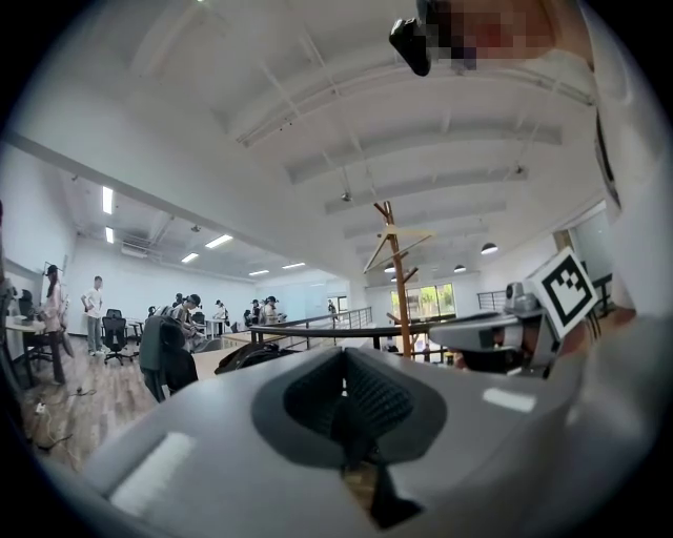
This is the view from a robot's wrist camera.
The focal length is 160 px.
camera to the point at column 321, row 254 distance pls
377.9 centimeters

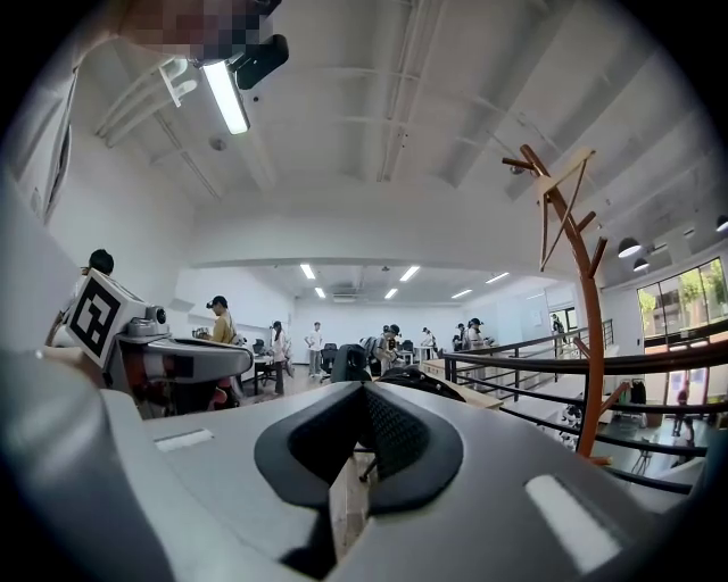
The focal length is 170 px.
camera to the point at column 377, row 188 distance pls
222.5 centimeters

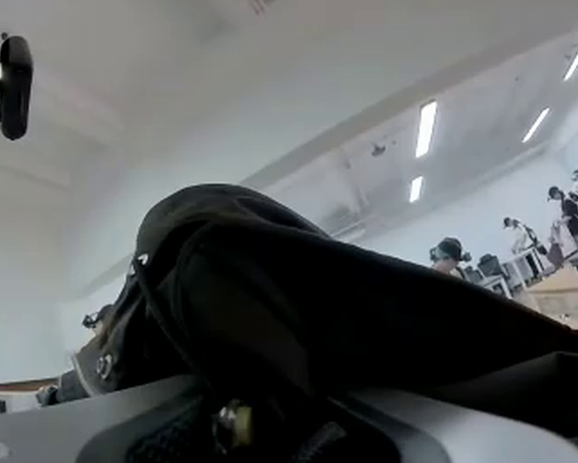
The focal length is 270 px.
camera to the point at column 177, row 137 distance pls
187.5 centimeters

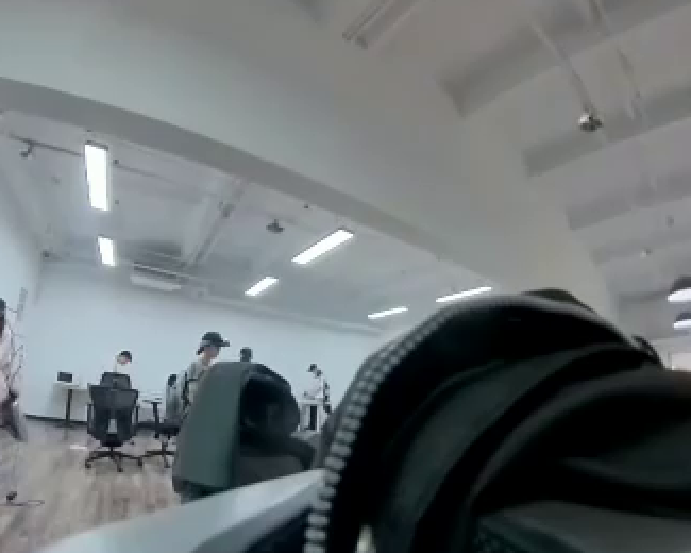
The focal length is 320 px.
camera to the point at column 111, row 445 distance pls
283.8 centimeters

